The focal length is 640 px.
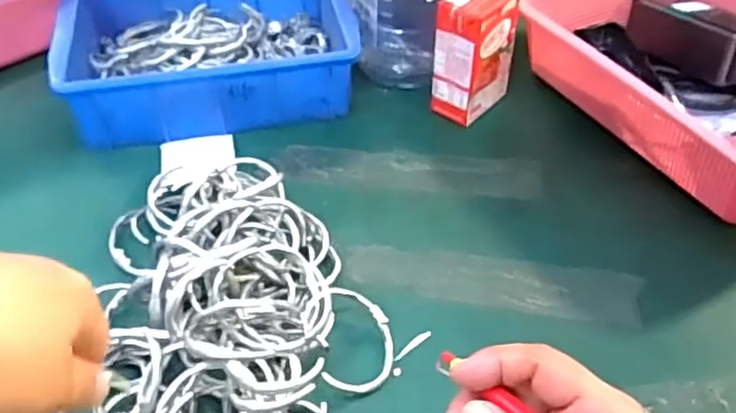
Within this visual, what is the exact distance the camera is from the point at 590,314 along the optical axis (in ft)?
1.407

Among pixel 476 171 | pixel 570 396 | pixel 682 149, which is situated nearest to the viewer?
pixel 570 396

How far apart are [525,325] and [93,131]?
1.204ft

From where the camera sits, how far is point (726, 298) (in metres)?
0.436

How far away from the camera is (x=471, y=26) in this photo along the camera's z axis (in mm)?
496

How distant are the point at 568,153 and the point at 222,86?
0.293 meters

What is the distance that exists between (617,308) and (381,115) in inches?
10.17

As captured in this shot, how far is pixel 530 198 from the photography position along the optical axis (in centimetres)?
51.0

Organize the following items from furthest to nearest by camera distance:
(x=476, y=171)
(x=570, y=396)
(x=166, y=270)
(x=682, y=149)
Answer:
(x=476, y=171) → (x=682, y=149) → (x=166, y=270) → (x=570, y=396)

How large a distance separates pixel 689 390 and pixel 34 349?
0.356 metres

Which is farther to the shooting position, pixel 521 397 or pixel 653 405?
pixel 653 405

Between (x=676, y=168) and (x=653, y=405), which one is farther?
(x=676, y=168)

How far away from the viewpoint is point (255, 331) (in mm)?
380

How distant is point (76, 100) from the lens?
0.506 meters

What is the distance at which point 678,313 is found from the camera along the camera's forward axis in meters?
0.427

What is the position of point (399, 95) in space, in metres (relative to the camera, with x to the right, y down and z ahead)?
(0.030, -0.103, 0.596)

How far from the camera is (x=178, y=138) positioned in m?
0.550

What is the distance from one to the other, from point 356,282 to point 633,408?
221 millimetres

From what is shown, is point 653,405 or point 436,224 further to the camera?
point 436,224

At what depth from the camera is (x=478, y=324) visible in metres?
0.426

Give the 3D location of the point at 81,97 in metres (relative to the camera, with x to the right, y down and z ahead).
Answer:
(-0.221, -0.085, 0.504)

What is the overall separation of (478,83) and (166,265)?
307 millimetres

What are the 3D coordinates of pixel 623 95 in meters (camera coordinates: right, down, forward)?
(0.201, -0.088, 0.499)
